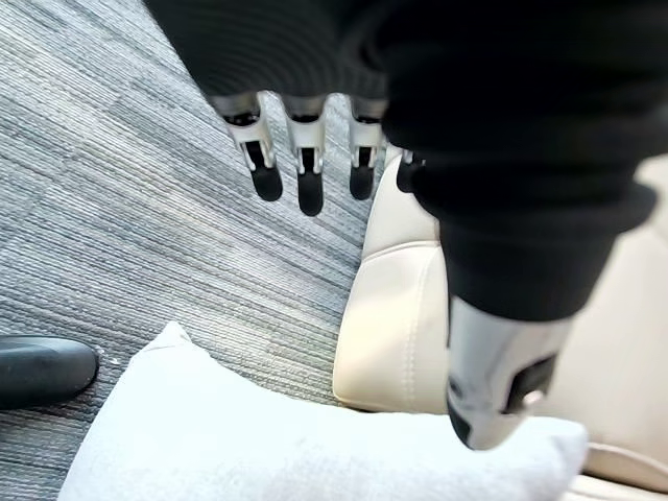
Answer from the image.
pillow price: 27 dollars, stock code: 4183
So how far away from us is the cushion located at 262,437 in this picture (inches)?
7.6 in.
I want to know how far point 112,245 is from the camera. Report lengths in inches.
15.1 in.
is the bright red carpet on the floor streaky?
the carpet is grey, not red
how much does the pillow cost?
the pillow costs 27 dollars.
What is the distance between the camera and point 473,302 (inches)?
2.8 in.
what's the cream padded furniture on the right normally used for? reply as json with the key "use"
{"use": "sitting on"}
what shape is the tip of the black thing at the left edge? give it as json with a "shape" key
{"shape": "rounded"}
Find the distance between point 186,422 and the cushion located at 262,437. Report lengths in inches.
3.1 in.
